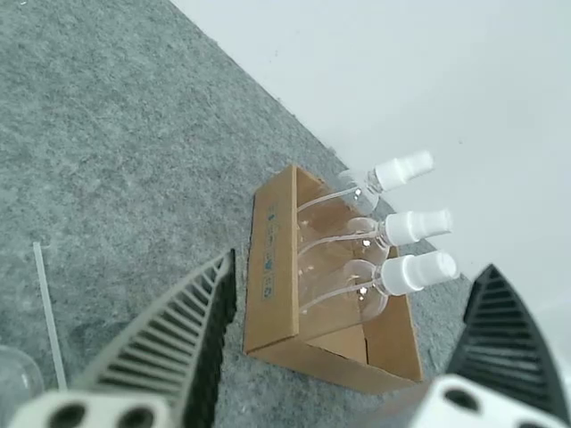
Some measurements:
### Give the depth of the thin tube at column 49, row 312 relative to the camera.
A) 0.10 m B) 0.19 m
B

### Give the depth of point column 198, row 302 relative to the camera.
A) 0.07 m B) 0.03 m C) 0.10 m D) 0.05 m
C

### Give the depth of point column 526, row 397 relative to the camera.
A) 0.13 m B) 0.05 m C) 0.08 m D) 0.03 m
C

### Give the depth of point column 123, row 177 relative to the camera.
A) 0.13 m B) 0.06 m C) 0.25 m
C

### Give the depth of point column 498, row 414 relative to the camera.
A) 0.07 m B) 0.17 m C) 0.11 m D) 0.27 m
A

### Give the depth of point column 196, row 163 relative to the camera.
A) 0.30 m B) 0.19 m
A

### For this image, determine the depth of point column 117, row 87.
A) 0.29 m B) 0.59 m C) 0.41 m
A

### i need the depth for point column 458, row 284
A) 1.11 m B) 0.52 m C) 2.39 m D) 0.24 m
B

